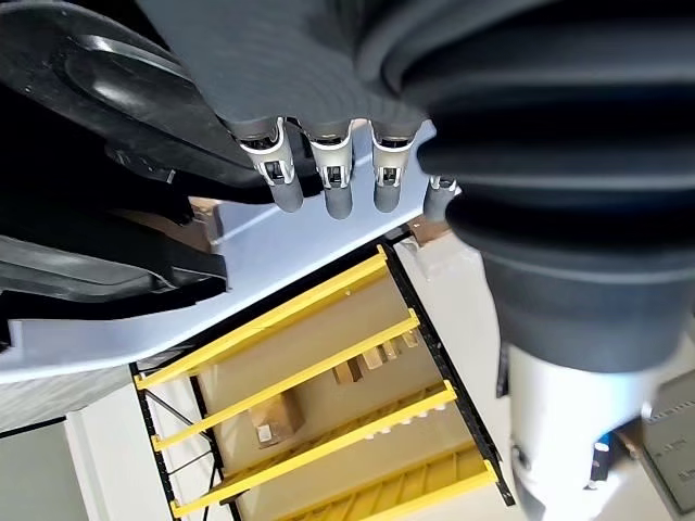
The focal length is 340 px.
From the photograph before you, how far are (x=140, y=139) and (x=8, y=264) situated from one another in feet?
0.411

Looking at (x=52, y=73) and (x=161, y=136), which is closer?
(x=52, y=73)

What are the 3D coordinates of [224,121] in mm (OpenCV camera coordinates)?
(-43, -52, 112)

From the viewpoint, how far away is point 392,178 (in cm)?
20.9

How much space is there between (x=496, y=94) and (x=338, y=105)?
1.77 inches

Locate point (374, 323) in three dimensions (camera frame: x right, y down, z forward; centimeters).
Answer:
(8.0, 18.6, 142.9)

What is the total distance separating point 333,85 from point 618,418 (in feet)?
0.394

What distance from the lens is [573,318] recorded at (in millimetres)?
80

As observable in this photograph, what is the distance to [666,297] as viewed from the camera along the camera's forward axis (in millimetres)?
73

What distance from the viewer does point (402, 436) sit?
1313 millimetres

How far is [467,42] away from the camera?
0.061 meters

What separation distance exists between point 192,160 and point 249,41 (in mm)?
255

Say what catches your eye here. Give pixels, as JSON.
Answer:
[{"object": "box wall", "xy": [270, 250]}, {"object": "yellow rack", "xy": [326, 401]}]

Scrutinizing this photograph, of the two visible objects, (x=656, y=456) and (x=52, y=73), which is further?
(x=656, y=456)

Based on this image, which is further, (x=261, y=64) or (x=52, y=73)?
(x=52, y=73)

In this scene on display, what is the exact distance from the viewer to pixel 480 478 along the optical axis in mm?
1002

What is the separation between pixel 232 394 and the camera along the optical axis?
1.611m

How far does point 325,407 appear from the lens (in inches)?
56.20
